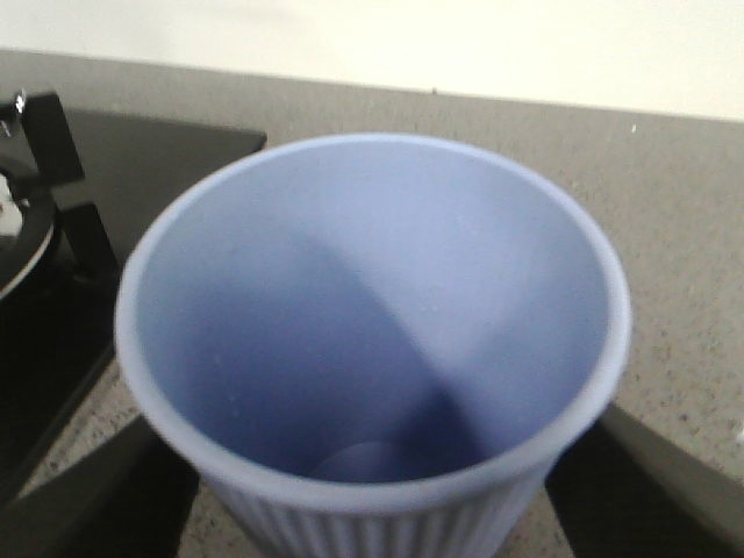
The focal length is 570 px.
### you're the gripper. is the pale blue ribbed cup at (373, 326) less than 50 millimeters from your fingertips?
yes

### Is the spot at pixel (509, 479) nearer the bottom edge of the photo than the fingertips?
yes

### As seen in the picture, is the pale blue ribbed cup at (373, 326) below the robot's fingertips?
no

